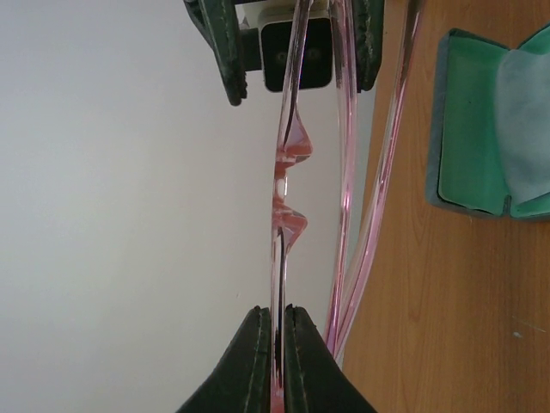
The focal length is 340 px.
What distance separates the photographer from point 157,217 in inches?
23.03

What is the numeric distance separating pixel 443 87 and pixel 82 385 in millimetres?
622

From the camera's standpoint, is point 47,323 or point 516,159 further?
point 47,323

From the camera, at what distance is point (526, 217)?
0.254 meters

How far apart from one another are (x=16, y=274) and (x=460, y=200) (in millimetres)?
622

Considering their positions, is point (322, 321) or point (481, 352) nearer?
point (481, 352)

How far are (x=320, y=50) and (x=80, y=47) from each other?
0.608 meters

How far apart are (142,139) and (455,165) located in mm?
518

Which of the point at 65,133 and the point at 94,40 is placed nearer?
the point at 65,133

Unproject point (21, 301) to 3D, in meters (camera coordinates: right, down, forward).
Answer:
(-0.392, 0.147, 0.520)

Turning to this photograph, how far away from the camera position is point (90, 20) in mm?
630

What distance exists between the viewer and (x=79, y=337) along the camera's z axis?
0.525 m

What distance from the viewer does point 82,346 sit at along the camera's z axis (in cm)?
52.4

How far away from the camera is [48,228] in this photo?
21.57 inches

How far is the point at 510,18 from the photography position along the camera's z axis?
0.336 metres

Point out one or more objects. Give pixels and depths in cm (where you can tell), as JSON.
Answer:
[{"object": "case", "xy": [468, 120], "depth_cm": 28.2}, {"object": "sunglasses", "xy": [295, 150]}]

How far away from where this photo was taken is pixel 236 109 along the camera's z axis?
2.145 feet

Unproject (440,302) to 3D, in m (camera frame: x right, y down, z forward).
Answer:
(0.177, 0.100, 0.352)
